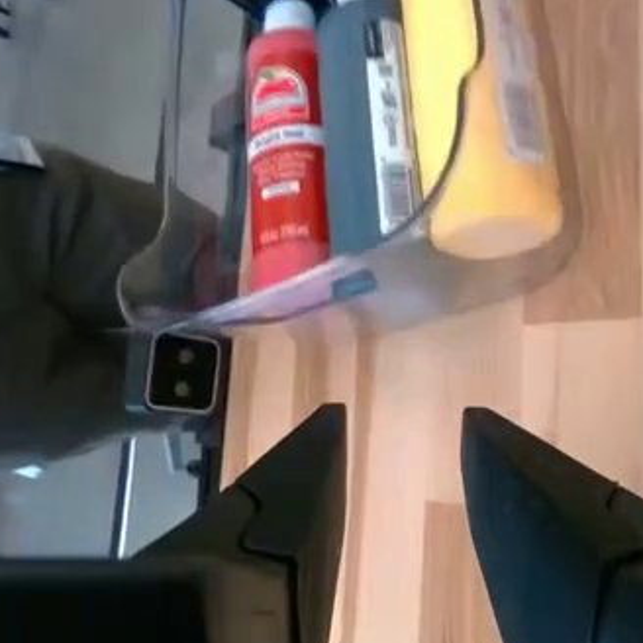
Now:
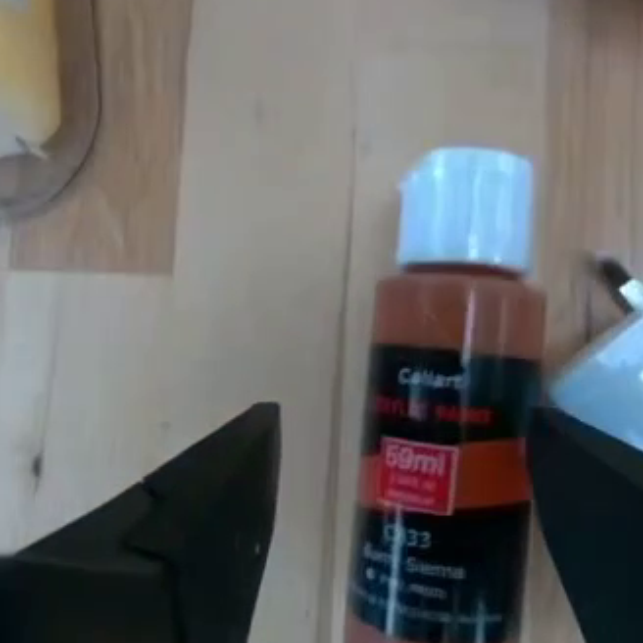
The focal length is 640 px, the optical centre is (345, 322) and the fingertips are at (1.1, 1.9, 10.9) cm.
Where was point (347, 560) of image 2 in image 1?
out of view
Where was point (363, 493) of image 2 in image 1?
out of view
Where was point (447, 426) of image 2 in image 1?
out of view
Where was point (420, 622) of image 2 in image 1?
out of view
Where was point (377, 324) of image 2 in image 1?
out of view
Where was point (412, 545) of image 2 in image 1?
out of view
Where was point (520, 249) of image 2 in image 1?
out of view
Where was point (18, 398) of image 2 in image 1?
[535, 409]
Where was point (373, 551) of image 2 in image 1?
out of view
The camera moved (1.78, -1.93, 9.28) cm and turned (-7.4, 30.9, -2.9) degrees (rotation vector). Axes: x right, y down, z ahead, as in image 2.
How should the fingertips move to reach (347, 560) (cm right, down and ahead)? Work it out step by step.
Same point in image 1: out of view, so can't triangulate
Depth by eye ~ 14.4 cm
Right of the camera = (x - centre x) * depth / focal length = (347 - 345) * 14.4 / 640 = 0.0 cm
Down from the camera = (y - centre y) * depth / focal length = (560 - 322) * 14.4 / 640 = 5.4 cm
Offset = (right, down, depth) - fingertips = (0.0, 5.4, 14.4) - (1.1, 1.9, 10.9) = (-1.1, 3.5, 3.5) cm
Between the fingers? no
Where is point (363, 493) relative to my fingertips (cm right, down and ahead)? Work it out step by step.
Same point in image 1: out of view, so can't triangulate
Depth by eye ~ 11.8 cm
Right of the camera = (x - centre x) * depth / focal length = (363 - 345) * 11.8 / 640 = 0.3 cm
Down from the camera = (y - centre y) * depth / focal length = (493 - 322) * 11.8 / 640 = 3.2 cm
Offset = (right, down, depth) - fingertips = (0.3, 3.2, 11.8) - (1.1, 1.9, 10.9) = (-0.8, 1.3, 0.9) cm
Between the fingers? maybe
